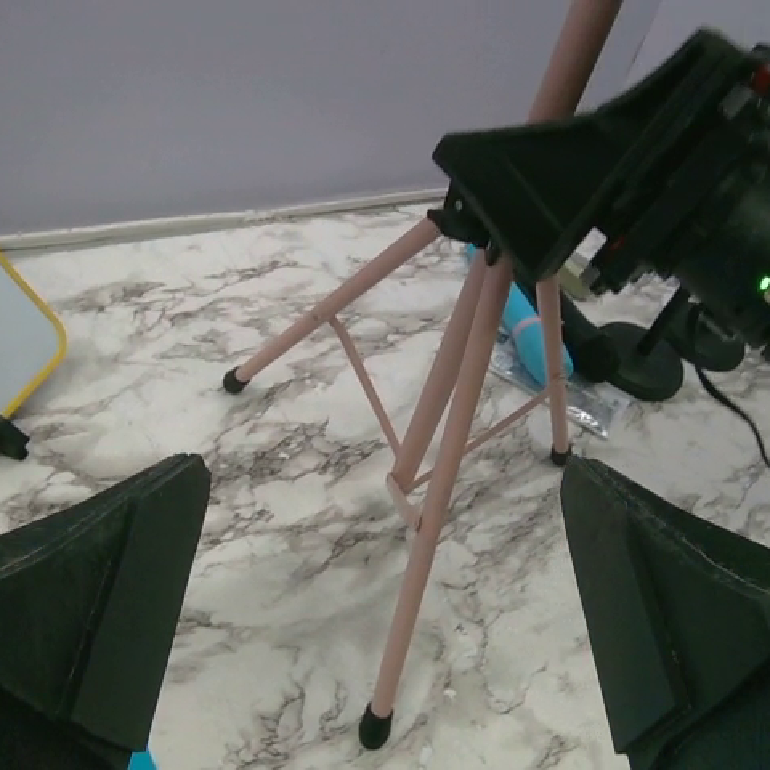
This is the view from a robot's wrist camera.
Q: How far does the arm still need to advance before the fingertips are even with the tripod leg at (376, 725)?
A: Still 0.8 cm.
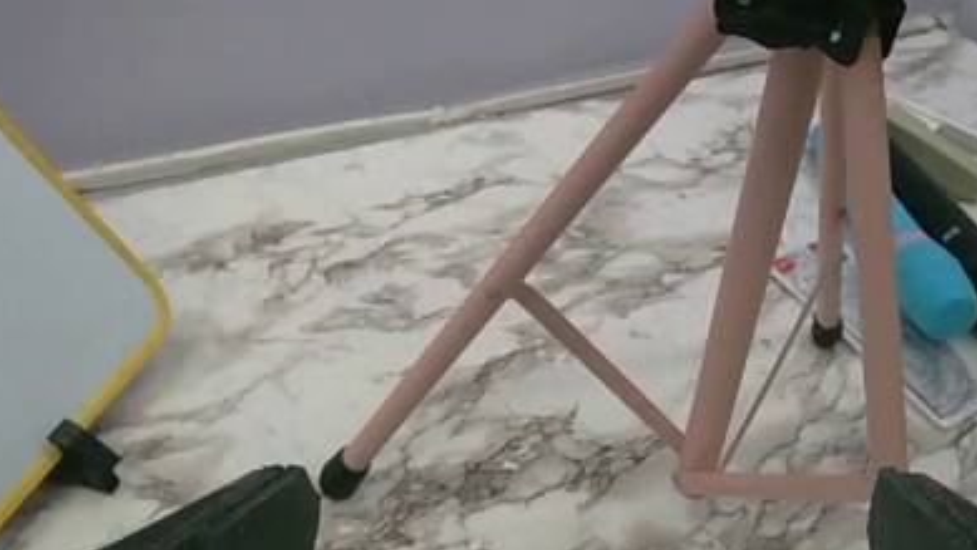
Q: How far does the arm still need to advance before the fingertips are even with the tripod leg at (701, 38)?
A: Still 21.1 cm.
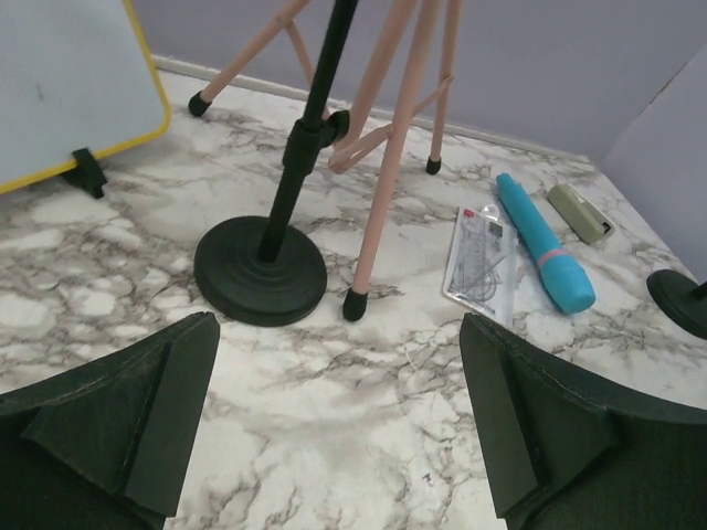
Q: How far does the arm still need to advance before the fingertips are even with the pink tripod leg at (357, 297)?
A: Still 13.4 cm.
